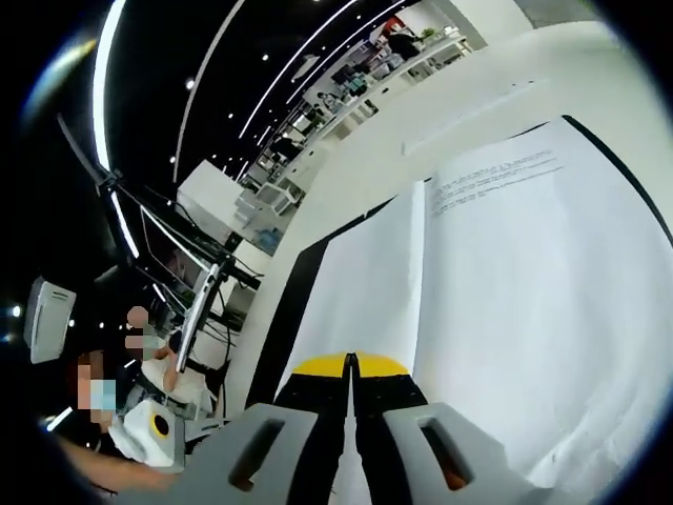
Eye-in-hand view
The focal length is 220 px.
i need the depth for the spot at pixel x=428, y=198 Approx. 0.211 m
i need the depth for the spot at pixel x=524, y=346 Approx. 0.079 m
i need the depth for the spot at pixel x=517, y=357 Approx. 0.079 m
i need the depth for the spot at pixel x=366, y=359 Approx. 0.101 m
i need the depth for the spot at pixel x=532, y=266 Approx. 0.097 m
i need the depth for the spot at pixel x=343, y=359 Approx. 0.100 m
